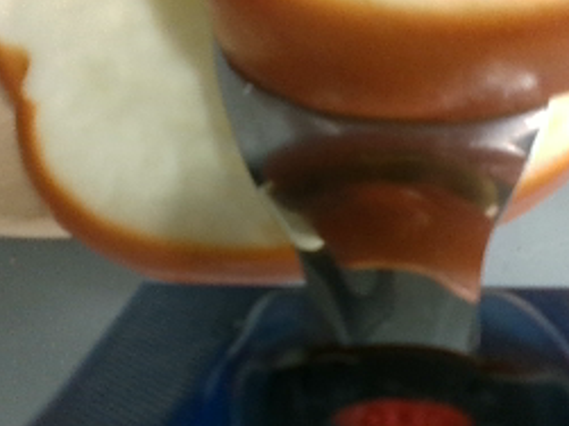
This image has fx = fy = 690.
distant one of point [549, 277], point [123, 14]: point [549, 277]
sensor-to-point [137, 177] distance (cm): 10.4
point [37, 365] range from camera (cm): 11.8
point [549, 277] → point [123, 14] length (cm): 9.0
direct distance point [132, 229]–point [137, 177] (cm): 0.8
